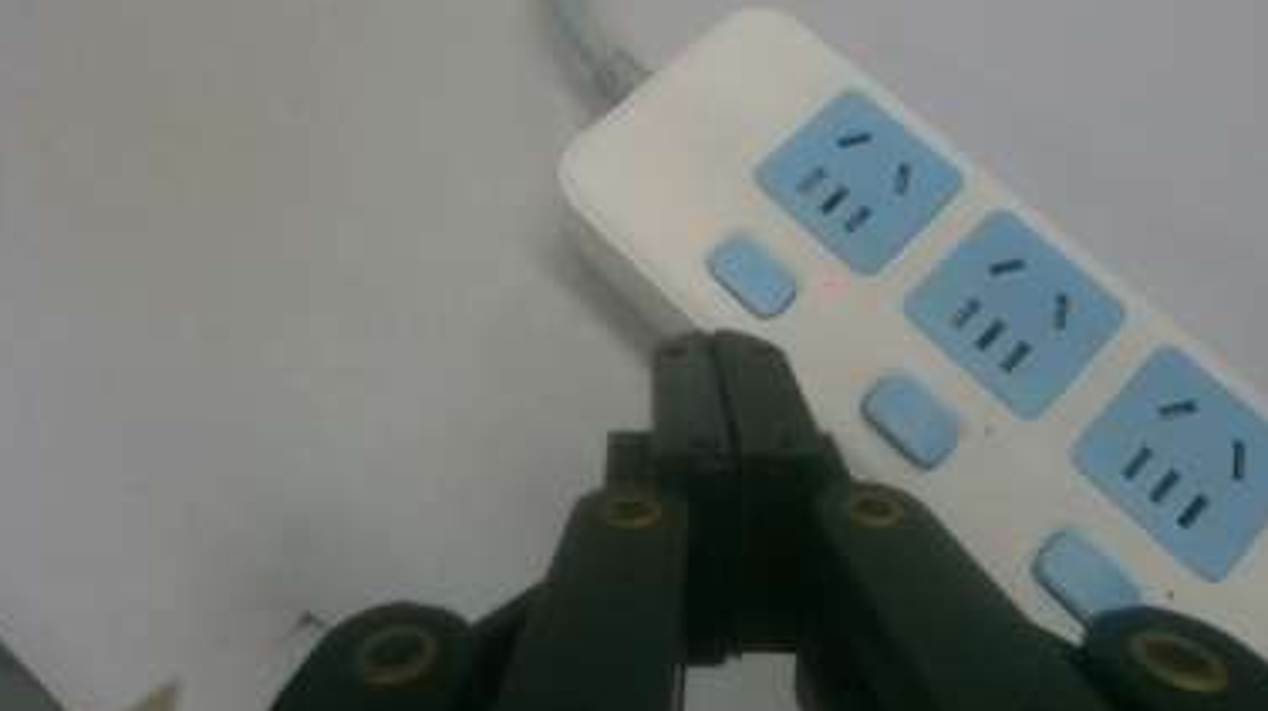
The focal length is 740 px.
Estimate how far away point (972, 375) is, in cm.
14.4
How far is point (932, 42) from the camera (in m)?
0.203
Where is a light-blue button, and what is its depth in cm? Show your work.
Position in the image: (912, 419)
Edge pixels: (878, 388), (948, 452)
Apparent size = √((948 − 878)² + (452 − 388)²) = 95 px
Real size ≈ 1.7 cm
Depth = focal length × real size ÷ apparent size = 740 × 1.7 ÷ 95 = 13.2 cm
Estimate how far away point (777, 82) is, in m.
0.166
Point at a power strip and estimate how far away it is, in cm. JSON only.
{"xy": [787, 217], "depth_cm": 15.5}
